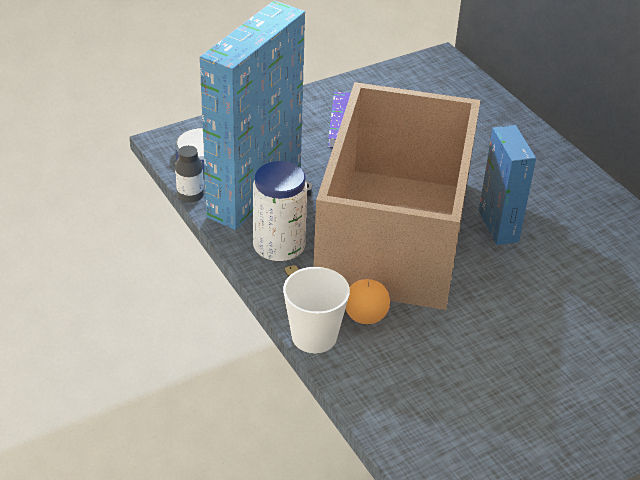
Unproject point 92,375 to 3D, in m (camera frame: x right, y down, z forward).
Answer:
(-0.505, 0.301, 2.484)

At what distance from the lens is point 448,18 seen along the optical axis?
3.687 metres

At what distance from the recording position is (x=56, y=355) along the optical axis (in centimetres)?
252.4

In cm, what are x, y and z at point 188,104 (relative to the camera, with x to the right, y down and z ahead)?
(-38.4, -39.6, 327.1)

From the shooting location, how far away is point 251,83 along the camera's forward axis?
1.620 m

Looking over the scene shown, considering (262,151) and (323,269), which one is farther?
(262,151)

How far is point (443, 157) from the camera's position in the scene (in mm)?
1819

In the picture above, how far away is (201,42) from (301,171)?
197.8 cm

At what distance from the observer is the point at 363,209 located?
1.547m

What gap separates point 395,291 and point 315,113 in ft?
1.594

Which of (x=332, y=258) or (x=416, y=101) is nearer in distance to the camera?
(x=332, y=258)

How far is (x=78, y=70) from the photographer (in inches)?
133.22

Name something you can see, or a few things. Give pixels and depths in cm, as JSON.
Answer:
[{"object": "bottle", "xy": [189, 175], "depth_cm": 176.6}, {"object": "jar", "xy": [279, 211], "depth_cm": 163.3}]

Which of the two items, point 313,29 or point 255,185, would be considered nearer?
point 255,185

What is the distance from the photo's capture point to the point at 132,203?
9.609ft

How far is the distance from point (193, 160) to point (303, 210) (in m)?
0.216

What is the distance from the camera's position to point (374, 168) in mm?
1862

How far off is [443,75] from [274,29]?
554 mm
